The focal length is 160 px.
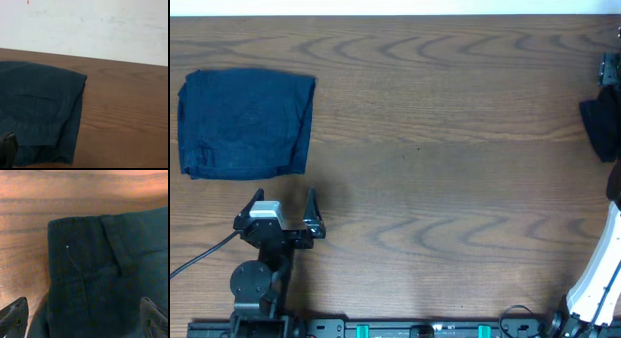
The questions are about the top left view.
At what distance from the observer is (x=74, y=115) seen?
0.332 metres

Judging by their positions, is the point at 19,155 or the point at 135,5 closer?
the point at 19,155

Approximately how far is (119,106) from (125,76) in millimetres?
160

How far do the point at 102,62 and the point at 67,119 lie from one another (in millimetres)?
336

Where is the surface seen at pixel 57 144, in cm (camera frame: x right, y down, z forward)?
(-4.2, 9.7, 26.1)

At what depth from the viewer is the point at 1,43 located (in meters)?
0.606

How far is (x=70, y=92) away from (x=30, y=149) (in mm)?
145

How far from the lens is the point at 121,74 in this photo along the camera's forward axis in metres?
0.519

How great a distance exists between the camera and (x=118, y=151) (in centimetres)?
27.8

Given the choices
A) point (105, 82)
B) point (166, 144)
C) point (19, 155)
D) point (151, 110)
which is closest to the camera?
point (19, 155)

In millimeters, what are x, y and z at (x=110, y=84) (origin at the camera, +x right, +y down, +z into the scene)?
(77, 2, 462)

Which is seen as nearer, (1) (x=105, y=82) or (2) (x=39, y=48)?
(1) (x=105, y=82)

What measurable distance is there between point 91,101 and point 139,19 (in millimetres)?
335

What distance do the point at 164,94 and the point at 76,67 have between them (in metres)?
0.282

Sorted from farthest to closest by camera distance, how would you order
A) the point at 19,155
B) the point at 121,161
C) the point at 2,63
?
1. the point at 2,63
2. the point at 121,161
3. the point at 19,155

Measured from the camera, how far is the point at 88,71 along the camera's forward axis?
0.515m

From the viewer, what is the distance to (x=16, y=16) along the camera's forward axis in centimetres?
55.0

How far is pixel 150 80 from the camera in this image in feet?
1.665

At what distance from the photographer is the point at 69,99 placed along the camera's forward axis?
0.337 meters

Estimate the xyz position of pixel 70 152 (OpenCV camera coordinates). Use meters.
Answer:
(-0.021, 0.110, 0.264)

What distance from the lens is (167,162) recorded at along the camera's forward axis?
0.870 feet

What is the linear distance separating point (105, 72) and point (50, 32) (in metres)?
0.239

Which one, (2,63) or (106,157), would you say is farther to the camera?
(2,63)
